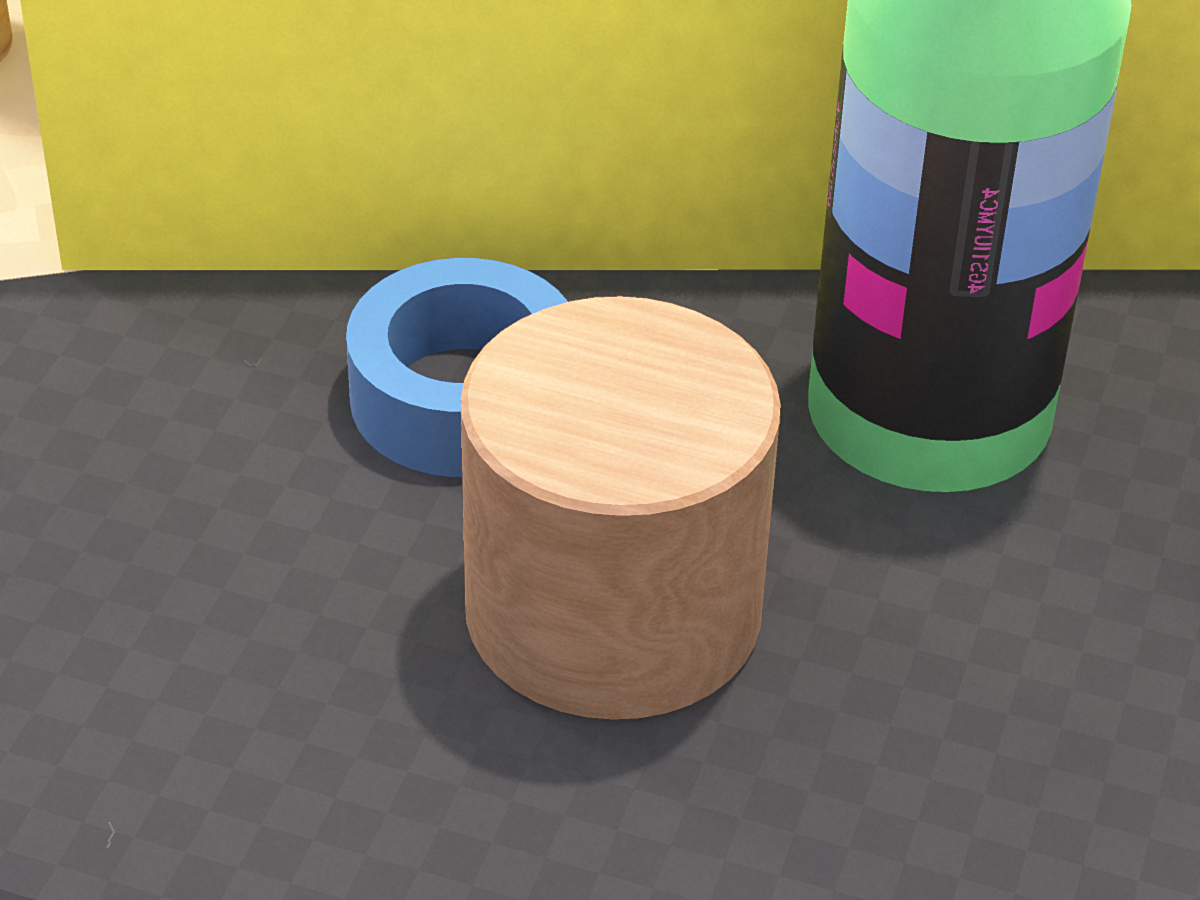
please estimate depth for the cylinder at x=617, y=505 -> 481 millimeters.
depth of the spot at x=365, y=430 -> 574 millimeters.
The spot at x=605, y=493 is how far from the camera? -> 483 millimeters.
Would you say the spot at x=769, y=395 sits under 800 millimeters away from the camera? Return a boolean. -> True
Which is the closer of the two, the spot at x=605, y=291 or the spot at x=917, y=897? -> The spot at x=917, y=897.
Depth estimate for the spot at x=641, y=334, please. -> 514 millimeters.
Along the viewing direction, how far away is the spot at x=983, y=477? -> 568 millimeters.
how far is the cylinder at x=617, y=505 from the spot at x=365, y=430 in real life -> 109 millimeters.
